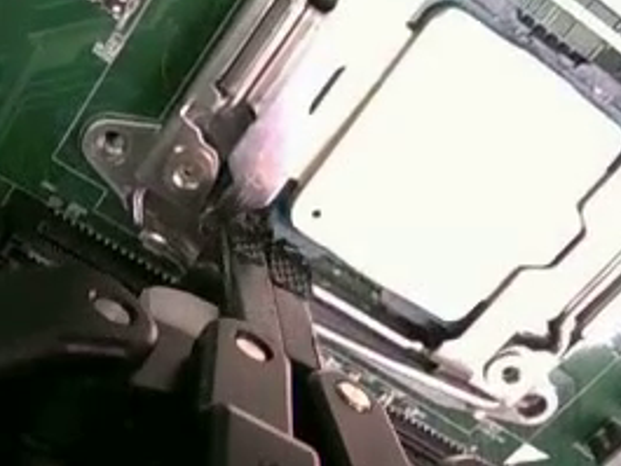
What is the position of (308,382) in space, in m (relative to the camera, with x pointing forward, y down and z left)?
(0.124, 0.020, 0.000)

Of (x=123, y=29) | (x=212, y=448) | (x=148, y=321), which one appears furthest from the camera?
(x=123, y=29)

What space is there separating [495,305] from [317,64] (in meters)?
0.053

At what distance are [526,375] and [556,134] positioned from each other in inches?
1.81

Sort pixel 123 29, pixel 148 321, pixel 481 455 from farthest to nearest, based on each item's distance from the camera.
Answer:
pixel 481 455 > pixel 123 29 > pixel 148 321

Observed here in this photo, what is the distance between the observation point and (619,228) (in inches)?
6.37

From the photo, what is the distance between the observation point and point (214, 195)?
154mm

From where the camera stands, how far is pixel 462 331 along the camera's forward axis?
0.168 metres

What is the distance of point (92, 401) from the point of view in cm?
10.5

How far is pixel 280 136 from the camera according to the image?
0.488 ft

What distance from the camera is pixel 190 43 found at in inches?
5.84

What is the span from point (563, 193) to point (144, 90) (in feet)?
0.228

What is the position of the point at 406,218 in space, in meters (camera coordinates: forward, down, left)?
(0.156, -0.002, -0.015)

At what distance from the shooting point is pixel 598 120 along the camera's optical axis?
15.2 cm

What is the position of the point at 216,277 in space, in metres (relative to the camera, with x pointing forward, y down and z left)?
(0.155, 0.008, 0.016)

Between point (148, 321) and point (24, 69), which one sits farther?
point (24, 69)

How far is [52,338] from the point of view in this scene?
0.098 meters

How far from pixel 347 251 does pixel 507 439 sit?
0.058 metres

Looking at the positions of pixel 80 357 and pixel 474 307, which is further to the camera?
pixel 474 307

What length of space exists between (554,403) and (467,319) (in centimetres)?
3.0

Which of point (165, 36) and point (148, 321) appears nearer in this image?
point (148, 321)

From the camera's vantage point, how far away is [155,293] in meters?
0.128

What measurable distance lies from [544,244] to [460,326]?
0.80 inches
